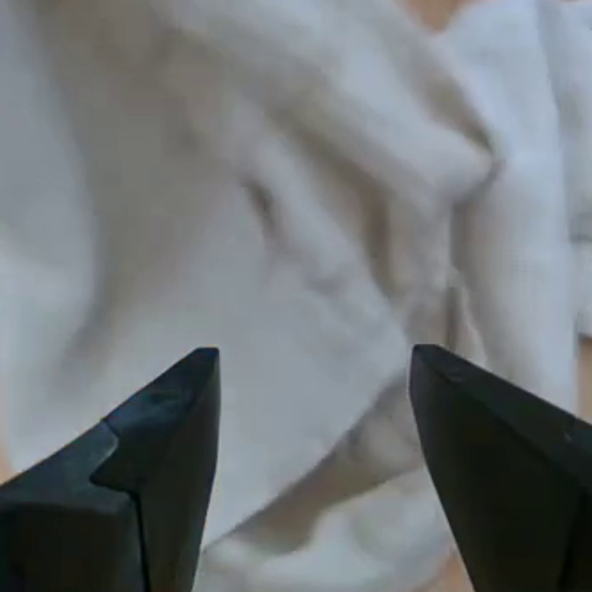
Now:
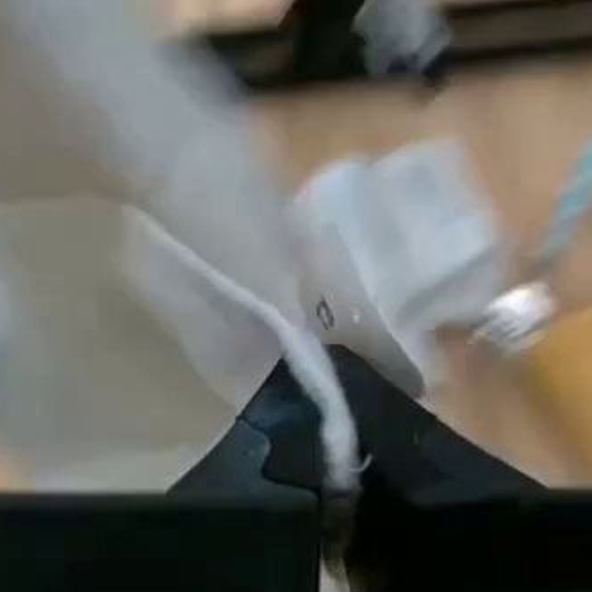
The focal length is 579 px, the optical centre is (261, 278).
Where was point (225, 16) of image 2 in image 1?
out of view
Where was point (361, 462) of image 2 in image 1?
on the gripper
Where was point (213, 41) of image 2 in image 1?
out of view
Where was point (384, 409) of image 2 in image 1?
on the gripper
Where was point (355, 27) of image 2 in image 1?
out of view
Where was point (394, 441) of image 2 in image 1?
on the gripper
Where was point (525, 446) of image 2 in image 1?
out of view
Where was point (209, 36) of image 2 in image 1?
out of view
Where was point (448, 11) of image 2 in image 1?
out of view
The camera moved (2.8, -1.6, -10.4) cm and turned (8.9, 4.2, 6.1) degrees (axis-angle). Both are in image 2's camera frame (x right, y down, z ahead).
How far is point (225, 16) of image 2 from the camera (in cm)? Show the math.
Match in image 1: out of view, so can't triangulate
Depth ≈ 53.0 cm
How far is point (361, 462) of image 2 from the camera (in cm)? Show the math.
Match in image 1: it moves with the camera, so can't triangulate
Depth ≈ 7.3 cm
